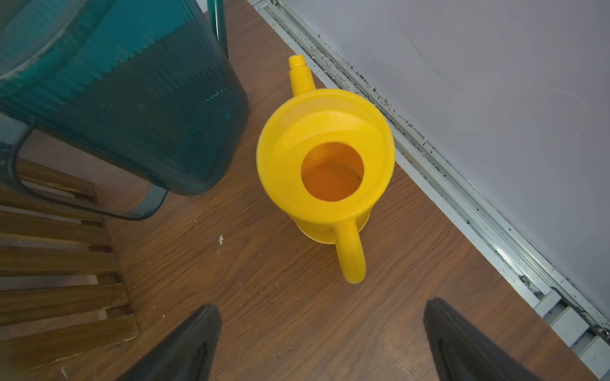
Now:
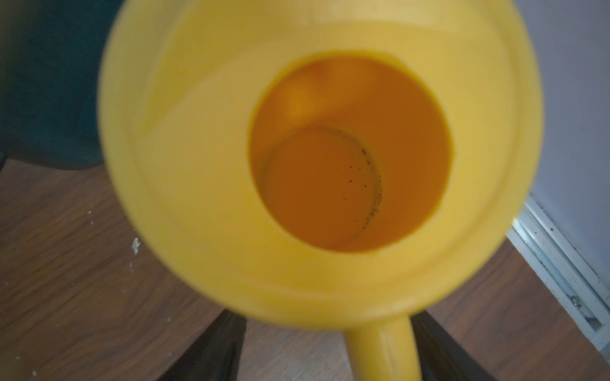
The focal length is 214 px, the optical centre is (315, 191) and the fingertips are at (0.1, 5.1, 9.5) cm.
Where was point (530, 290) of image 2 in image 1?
[477, 265]
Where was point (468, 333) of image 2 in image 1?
[433, 294]
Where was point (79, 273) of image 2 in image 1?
[189, 256]
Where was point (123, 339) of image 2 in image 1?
[213, 296]
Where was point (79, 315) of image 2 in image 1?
[189, 281]
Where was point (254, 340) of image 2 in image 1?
[292, 297]
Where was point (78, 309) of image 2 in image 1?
[188, 277]
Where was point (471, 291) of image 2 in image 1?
[435, 266]
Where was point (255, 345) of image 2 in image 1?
[291, 301]
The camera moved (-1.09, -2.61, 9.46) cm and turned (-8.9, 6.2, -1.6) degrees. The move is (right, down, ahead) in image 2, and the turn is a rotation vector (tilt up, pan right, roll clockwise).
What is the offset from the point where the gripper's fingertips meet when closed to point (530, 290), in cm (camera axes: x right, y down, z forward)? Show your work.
In image 1: (477, 265)
Lens distortion: small
Without the rotation = (477, 265) rotated by (8.9, -6.2, 1.6) degrees = (436, 229)
Disparity in x = 436 - 530 = -94 px
Pixels from centre = 436 - 315 = 121 px
Depth = (focal length * move right - pixels from centre * move ahead) / disparity = (214 * (-1.09) - 121 * 9.46) / (-94) = (-233.26 - 1144.66) / (-94) = -1377.92 / (-94) = 14.7 cm
Right of the camera ≈ 14.8 cm
Down from the camera ≈ 6.3 cm
Offset = (right, down, depth) - fingertips = (14.8, 6.3, 14.7) - (0.1, 5.1, 9.5) = (14.7, 1.2, 5.2) cm
Between the fingers? no
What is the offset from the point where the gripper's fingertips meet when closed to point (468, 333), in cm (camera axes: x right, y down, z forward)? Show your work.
In image 1: (433, 294)
Lens distortion: small
Without the rotation = (433, 294) rotated by (8.9, -6.2, 1.6) degrees = (397, 254)
Disparity in y = 254 - 333 = -79 px
Pixels from centre = 254 - 191 = 63 px
Depth = (focal length * move down - pixels from centre * move ahead) / disparity = (214 * (-2.61) - 63 * 9.46) / (-79) = (-558.54 - 595.98) / (-79) = -1154.52 / (-79) = 14.6 cm
Right of the camera ≈ 10.4 cm
Down from the camera ≈ 9.0 cm
Offset = (right, down, depth) - fingertips = (10.4, 9.0, 14.6) - (0.1, 5.1, 9.5) = (10.3, 3.9, 5.1) cm
Between the fingers? no
